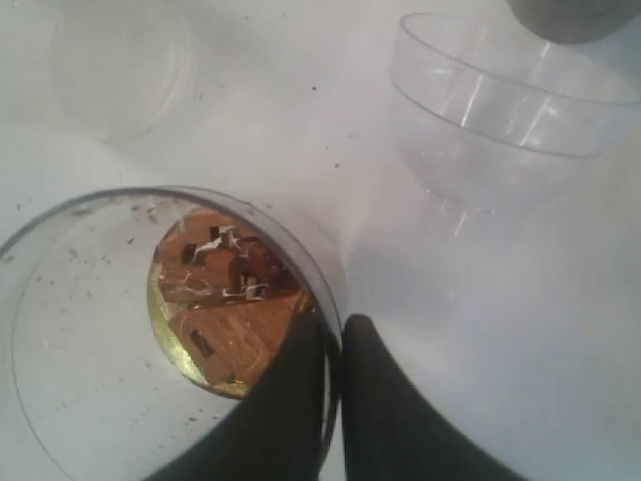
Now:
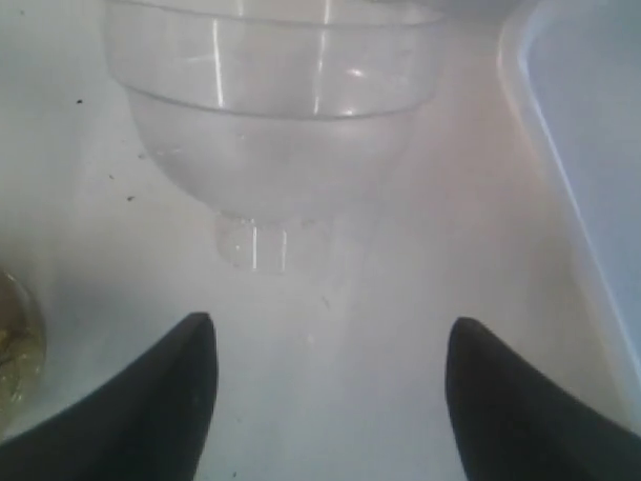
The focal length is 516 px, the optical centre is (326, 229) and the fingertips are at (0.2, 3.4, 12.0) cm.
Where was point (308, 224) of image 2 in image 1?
[485, 210]
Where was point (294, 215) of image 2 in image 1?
[482, 205]
